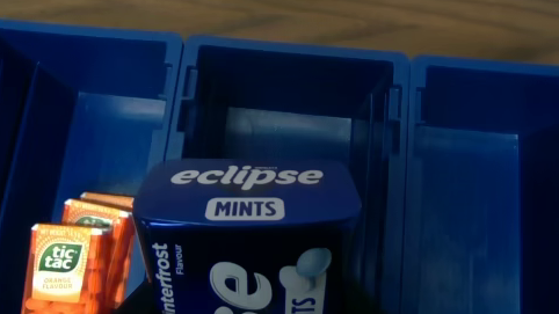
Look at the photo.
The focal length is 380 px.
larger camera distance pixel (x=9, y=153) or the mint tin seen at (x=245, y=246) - Pixel (x=9, y=153)
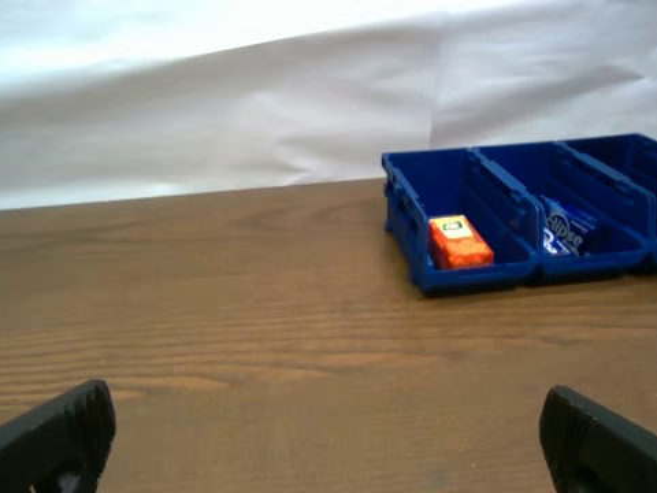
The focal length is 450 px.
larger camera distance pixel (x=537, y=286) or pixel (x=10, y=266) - Pixel (x=10, y=266)
